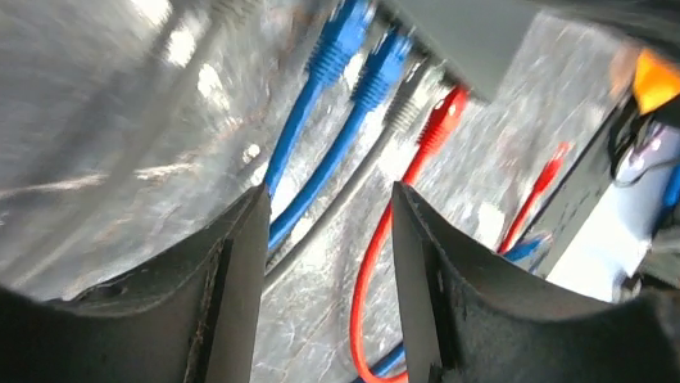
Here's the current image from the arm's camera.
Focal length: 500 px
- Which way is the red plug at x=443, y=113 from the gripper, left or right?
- Right, I think.
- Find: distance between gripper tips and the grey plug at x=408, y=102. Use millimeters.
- The gap is 80mm.
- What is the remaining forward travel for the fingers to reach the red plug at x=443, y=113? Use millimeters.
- 79mm from the fingertips.
